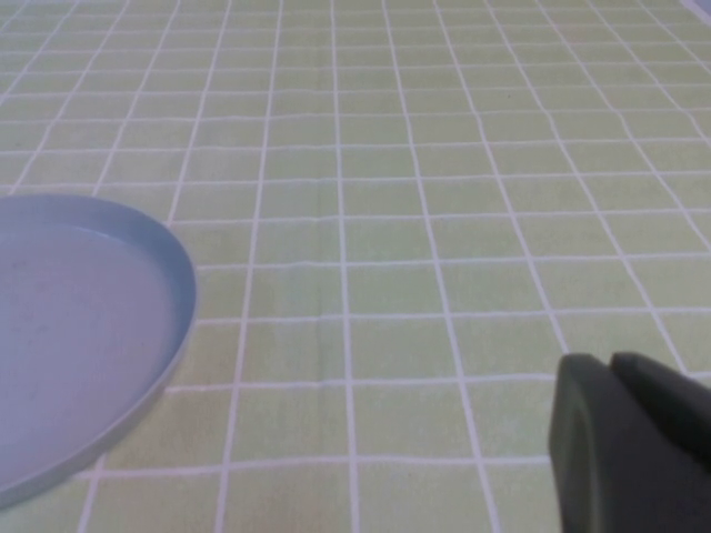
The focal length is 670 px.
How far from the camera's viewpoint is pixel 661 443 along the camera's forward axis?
8.5cm

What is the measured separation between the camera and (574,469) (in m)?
0.108

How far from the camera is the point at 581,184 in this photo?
0.422 metres

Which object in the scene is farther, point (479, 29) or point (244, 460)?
point (479, 29)

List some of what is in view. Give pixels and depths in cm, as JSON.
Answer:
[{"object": "grey-blue plate", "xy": [78, 333], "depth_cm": 31.8}]

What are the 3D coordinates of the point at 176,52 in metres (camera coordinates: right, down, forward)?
(-0.149, -0.192, 0.570)

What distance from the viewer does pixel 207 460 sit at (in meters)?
0.270

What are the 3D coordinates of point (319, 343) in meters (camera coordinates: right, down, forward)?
(-0.016, 0.030, 0.318)

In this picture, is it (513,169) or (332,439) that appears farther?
(513,169)

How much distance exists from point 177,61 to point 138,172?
169 mm

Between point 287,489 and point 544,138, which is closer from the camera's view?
point 287,489

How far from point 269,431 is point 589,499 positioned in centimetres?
19.6

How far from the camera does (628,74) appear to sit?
0.542 metres

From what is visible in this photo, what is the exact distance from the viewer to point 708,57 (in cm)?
57.1

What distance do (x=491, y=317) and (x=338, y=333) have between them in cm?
7.6

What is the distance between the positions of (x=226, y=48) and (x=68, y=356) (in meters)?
0.358

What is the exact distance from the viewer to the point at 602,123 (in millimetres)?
481

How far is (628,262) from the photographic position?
365 millimetres
